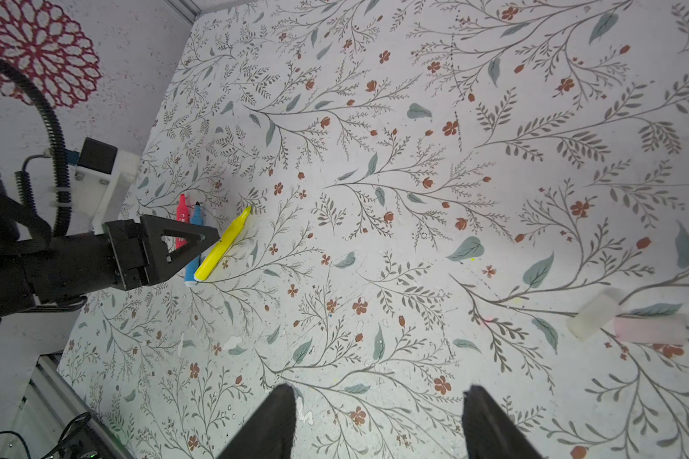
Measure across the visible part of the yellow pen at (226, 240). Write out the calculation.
Real size ~ 12.0 cm
Endpoints: (197, 280), (251, 207)
Apparent size = sqrt((251 - 197)**2 + (280 - 207)**2) = 91 px
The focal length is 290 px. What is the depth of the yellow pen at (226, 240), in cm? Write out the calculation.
Distance = focal length * real size / apparent size = 290 * 12.0 / 91 = 38.2 cm
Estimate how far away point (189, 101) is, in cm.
55.0
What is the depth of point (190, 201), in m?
0.474
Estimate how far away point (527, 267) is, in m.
0.249
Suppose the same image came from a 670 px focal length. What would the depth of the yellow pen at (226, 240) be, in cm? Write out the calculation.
Distance = focal length * real size / apparent size = 670 * 12.0 / 91 = 88.4 cm
